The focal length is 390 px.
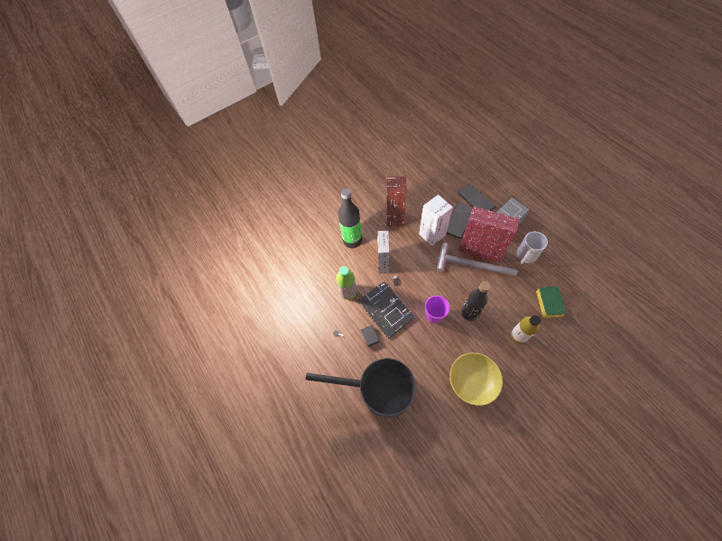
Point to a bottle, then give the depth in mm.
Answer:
(349, 221), 1342 mm

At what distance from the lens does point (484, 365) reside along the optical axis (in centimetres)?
126.5

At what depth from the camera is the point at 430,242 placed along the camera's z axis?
148.2cm

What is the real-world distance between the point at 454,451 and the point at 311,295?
0.699 m

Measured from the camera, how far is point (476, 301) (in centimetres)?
122.0

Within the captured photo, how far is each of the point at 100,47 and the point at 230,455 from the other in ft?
7.633

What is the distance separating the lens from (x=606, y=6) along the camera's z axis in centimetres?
209.1

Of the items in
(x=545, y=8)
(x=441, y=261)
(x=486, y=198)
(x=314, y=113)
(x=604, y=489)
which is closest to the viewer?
(x=604, y=489)

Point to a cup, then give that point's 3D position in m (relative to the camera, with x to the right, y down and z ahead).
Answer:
[436, 308], at (0.267, 0.136, 1.376)

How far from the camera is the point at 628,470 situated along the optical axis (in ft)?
3.698

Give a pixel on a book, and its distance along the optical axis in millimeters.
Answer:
(386, 309), 1376 millimeters

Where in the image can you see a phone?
[476,197]

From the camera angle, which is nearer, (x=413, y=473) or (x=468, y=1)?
(x=413, y=473)

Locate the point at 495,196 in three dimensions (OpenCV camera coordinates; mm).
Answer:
(549, -303, 1581)

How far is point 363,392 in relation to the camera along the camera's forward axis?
1.262m

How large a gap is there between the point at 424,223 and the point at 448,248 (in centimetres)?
13.7

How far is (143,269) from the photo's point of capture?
59.83 inches

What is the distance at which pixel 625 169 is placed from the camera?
63.13 inches

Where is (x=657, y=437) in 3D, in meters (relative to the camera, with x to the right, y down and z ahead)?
(0.886, 0.500, 1.160)

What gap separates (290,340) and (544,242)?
3.166 feet

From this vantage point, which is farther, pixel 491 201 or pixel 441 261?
pixel 491 201
